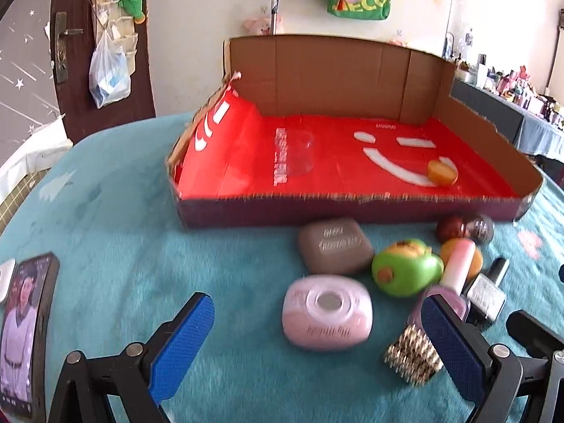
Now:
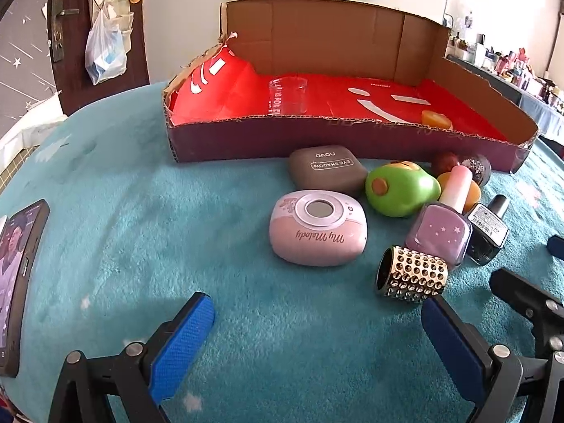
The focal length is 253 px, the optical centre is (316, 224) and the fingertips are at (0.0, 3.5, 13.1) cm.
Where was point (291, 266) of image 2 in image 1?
[303, 352]
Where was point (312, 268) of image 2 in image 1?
[323, 353]
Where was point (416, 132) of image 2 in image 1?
[423, 203]
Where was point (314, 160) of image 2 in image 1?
[322, 240]
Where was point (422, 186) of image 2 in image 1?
[425, 270]
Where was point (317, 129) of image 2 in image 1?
[325, 205]
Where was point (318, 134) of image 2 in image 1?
[325, 209]
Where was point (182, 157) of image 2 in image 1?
[190, 224]
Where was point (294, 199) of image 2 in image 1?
[305, 291]
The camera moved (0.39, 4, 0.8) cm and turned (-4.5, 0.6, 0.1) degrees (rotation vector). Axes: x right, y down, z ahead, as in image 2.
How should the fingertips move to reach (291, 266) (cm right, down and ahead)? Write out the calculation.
Match in image 1: (303, 352)
Lens distortion: too large to triangulate
Estimated depth ≈ 12.9 cm
Right of the camera = (x − centre x) × depth / focal length = (291 − 316) × 12.9 / 253 = -1.3 cm
Down from the camera = (y − centre y) × depth / focal length = (266 − 224) × 12.9 / 253 = 2.1 cm
From the fingertips = (right, down, depth) − fingertips = (-1.3, 2.1, 12.9) − (0.0, 3.5, 13.1) = (-1.3, -1.4, -0.2) cm
If I closed now, would that point be between the fingertips? maybe
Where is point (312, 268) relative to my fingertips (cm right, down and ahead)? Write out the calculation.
Match in image 1: (323, 353)
Lens distortion: too large to triangulate
Estimated depth ≈ 13.0 cm
Right of the camera = (x − centre x) × depth / focal length = (312 − 316) × 13.0 / 253 = -0.2 cm
Down from the camera = (y − centre y) × depth / focal length = (268 − 224) × 13.0 / 253 = 2.3 cm
From the fingertips = (right, down, depth) − fingertips = (-0.2, 2.3, 13.0) − (0.0, 3.5, 13.1) = (-0.2, -1.2, -0.1) cm
If I closed now, would that point be between the fingertips? maybe
